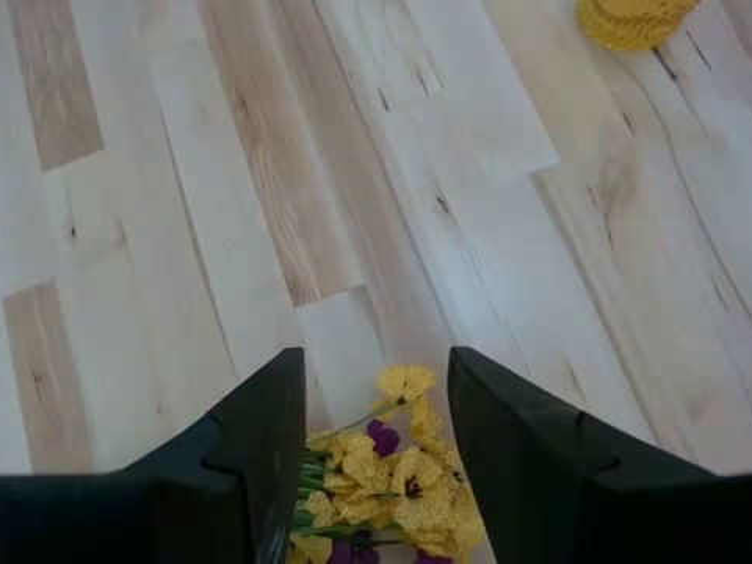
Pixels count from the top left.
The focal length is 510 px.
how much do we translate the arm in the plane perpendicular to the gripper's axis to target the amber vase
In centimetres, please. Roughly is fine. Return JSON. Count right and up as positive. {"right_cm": 16, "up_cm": 9}
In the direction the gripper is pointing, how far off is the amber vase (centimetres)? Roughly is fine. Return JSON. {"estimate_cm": 22}
